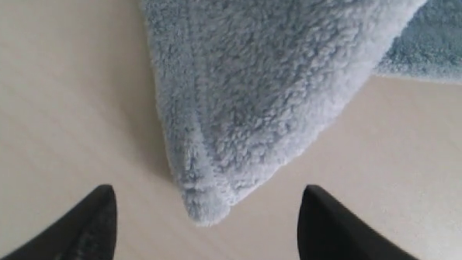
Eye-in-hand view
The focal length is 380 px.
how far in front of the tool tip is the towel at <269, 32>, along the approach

~0.021 m.

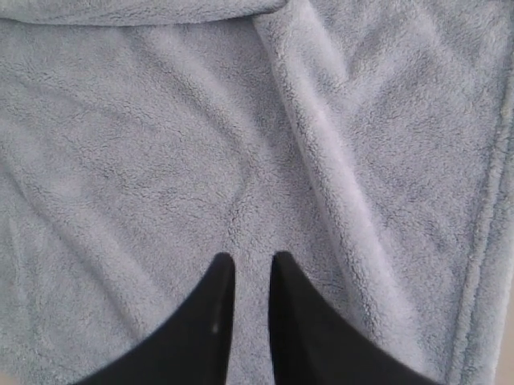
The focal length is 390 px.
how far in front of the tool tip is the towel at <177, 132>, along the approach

~0.150 m.

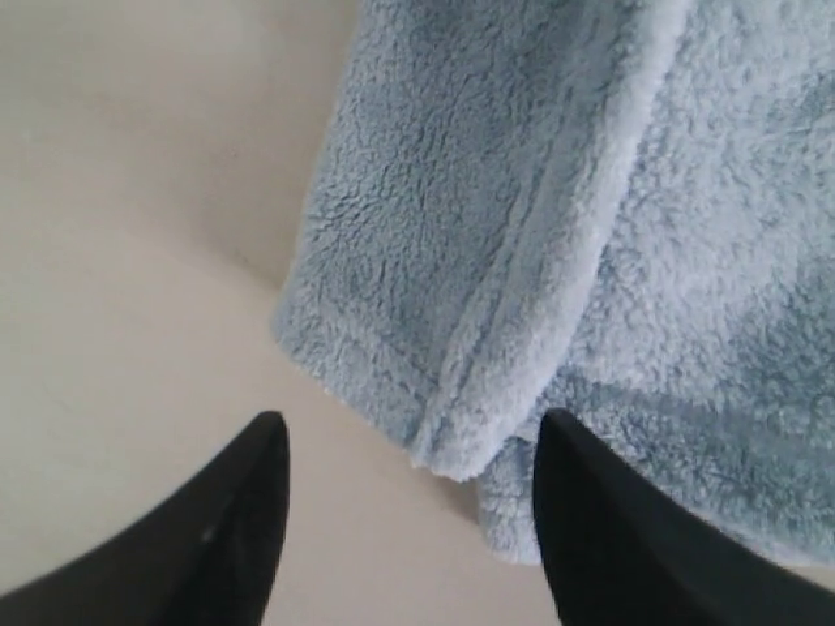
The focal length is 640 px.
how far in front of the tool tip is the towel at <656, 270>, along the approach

~0.034 m.

